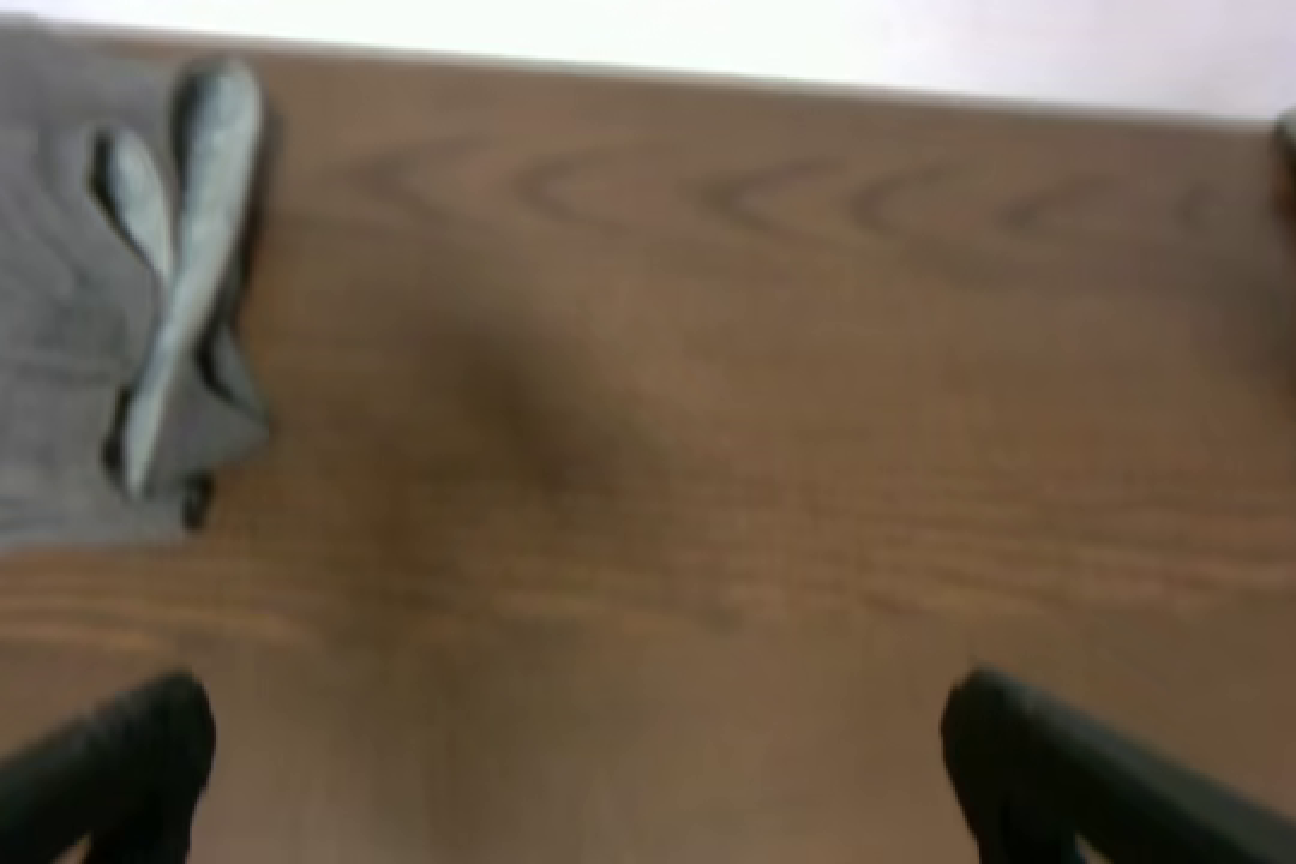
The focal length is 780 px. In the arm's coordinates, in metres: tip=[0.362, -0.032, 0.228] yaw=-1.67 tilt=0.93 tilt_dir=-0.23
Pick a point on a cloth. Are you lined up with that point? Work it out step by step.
Cloth: pixel (34, 404)
Where the gripper would land if lowered straight down: (474, 782)
Gap right in the picture ≈ -0.178 m
Gap up in the picture ≈ 0.126 m
Picture right, in the arm's axes = (cos(yaw), sin(yaw)) = (cos(-1.67), sin(-1.67)) = (-0.099, -0.995)
Picture up, in the arm's axes = (-sin(yaw), cos(yaw)) = (0.995, -0.099)
Move = gap right × picture right + gap up × picture up = -0.178 × (-0.099, -0.995) + 0.126 × (0.995, -0.099) = (0.143, 0.165) m
Target = tip + move = (0.362, -0.032) + (0.143, 0.165) = (0.505, 0.133) m
Length of the move = √(0.143² + 0.165²) = 0.218 m
Lined up (within 0.02 m)? 0.218 ≥ 0.02, so no
